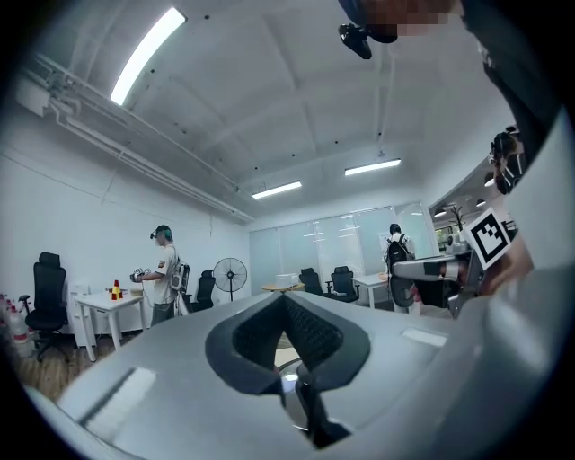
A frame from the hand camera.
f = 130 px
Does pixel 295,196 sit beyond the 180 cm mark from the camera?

yep

